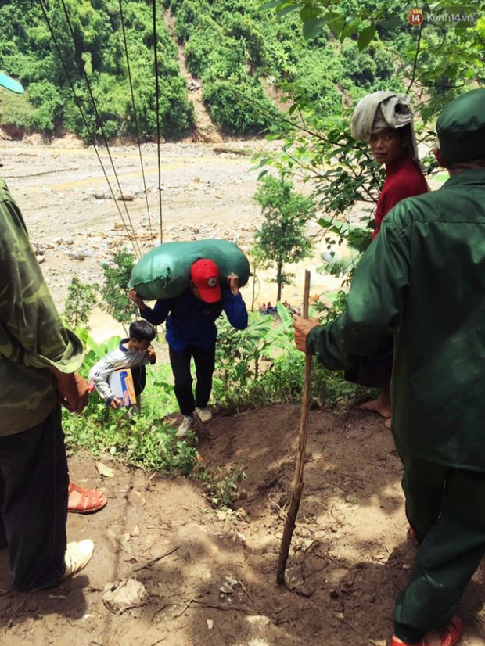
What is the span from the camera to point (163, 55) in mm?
38500

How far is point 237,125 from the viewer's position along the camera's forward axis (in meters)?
38.1

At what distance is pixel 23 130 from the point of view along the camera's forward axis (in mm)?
36031

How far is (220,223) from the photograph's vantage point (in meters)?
20.5

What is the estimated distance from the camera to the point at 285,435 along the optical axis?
3.55 m

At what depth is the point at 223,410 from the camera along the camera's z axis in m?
4.25

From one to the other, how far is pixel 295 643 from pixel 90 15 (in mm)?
41969

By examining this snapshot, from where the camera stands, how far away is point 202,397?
406 centimetres

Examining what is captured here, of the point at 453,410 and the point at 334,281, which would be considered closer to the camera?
the point at 453,410

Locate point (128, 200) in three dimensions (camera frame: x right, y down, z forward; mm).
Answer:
(-5077, -5461, 23234)

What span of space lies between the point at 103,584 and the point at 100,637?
0.86 ft

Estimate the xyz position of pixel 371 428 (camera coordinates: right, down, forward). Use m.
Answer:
(0.81, 0.67, 3.27)

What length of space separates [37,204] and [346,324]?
2362 centimetres

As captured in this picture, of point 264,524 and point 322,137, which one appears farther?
point 322,137

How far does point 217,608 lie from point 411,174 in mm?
2206

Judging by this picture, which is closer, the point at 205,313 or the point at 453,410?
the point at 453,410

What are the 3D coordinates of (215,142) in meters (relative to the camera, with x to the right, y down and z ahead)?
(-1.94, -12.99, 37.53)

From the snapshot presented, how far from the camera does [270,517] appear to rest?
2848 mm

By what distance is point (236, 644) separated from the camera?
6.59 feet

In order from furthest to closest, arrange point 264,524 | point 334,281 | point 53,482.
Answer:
point 334,281
point 264,524
point 53,482

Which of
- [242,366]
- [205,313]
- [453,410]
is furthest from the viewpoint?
[242,366]

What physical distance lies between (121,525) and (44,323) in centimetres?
138

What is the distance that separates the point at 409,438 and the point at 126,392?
7.52 feet
